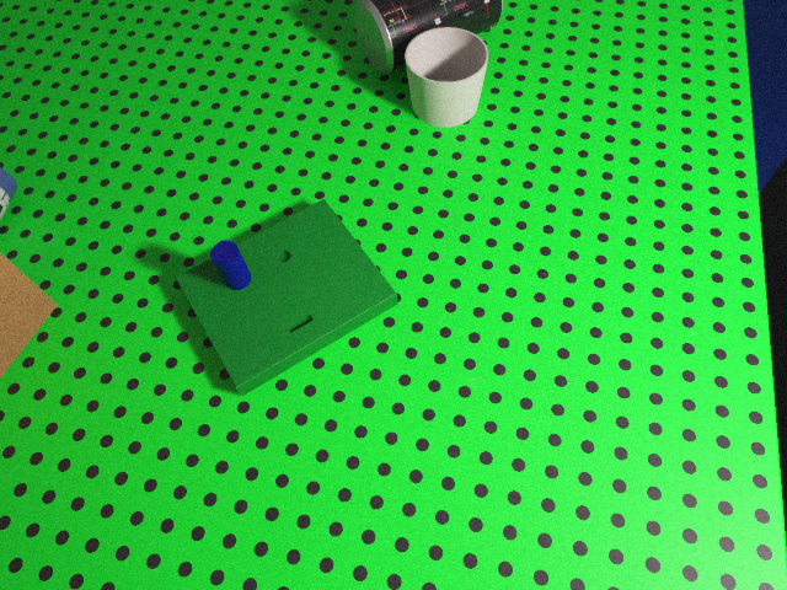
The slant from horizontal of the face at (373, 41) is 90°.
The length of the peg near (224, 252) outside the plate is 0.03 m.
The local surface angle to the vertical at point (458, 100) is 5°.
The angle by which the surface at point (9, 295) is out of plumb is 0°.
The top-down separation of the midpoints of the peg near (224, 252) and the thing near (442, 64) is 0.24 m.
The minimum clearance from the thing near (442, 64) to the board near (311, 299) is 0.12 m.
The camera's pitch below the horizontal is 60°.
